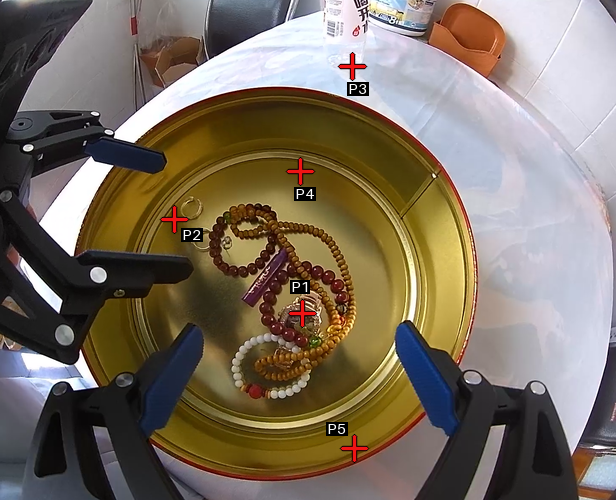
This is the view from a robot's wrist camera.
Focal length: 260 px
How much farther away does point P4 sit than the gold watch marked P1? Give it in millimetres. 65 mm
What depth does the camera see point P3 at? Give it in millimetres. 328 mm
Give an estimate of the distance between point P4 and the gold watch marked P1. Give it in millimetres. 138 mm
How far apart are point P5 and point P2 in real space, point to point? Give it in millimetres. 236 mm
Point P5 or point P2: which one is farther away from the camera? Point P2
